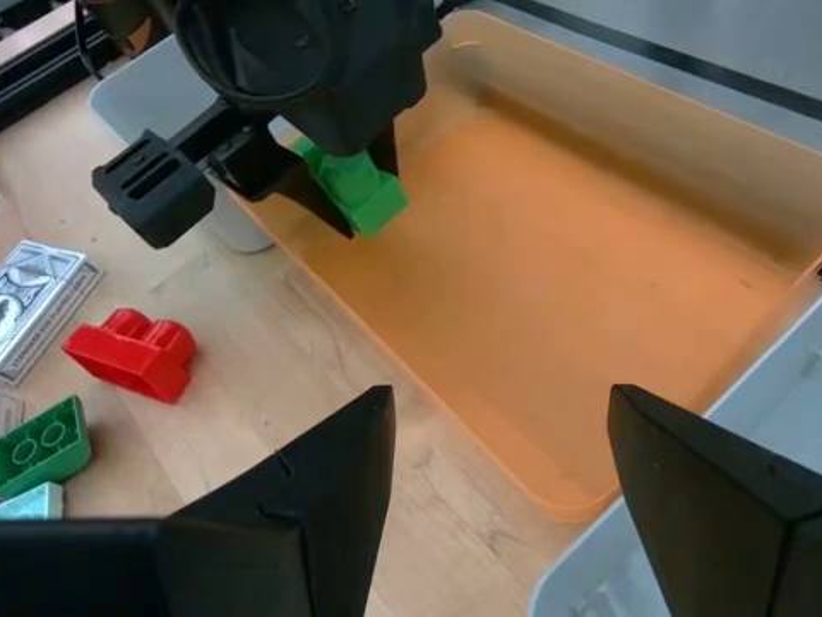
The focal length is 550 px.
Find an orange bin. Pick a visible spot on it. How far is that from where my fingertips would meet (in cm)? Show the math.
Where the fingertips would meet: pixel (501, 405), depth ~ 10.9 cm
Orange bin: pixel (619, 228), depth ~ 30.4 cm
Forward = object depth - fingertip depth = 30.4 - 10.9 = 19.5 cm
Right of the fingertips ~ 8.4 cm
Down from the fingertips ~ -6.4 cm
Straight-line distance = sqrt(forward**2 + right**2 + down**2) = sqrt(19.5**2 + 8.4**2 + (-6.4)**2) = 22.2 cm
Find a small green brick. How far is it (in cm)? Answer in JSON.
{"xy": [40, 455], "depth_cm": 28.2}
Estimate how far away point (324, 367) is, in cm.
29.8
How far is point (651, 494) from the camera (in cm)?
8.8
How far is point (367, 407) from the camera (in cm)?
9.2
